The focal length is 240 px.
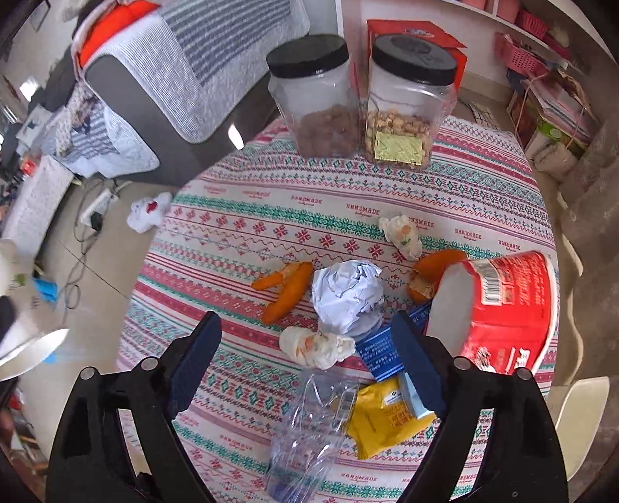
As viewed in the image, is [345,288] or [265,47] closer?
[345,288]

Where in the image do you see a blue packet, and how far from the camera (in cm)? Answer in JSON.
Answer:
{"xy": [381, 352], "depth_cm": 19.2}

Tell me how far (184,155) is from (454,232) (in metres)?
0.566

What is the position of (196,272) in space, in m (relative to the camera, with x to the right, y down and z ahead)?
(-0.152, 0.029, 0.303)

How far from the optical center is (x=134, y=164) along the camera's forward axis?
540 mm

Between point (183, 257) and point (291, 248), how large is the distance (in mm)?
158

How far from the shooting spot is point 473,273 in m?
0.125

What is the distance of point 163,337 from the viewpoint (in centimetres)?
27.2

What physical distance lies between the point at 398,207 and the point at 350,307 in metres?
0.163

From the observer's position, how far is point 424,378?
7.3cm

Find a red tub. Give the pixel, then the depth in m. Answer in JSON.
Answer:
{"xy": [505, 309], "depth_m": 0.112}

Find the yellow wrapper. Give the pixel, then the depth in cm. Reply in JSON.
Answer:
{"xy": [387, 415], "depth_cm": 20.3}

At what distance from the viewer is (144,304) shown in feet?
0.958

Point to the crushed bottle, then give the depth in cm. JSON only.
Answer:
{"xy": [308, 427], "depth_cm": 21.8}

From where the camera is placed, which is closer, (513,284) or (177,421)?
(513,284)

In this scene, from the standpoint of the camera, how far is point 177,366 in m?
0.068

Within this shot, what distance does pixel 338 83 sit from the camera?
22.5 cm

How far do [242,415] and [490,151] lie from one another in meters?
0.552

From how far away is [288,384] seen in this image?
0.241 metres

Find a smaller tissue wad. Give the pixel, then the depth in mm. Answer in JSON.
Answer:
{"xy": [400, 236], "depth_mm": 265}

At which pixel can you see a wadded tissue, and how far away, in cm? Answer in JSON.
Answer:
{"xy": [316, 346], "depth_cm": 19.3}

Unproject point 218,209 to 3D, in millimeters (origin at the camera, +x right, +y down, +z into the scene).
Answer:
(-133, -61, 335)

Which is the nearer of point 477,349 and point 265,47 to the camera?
point 477,349
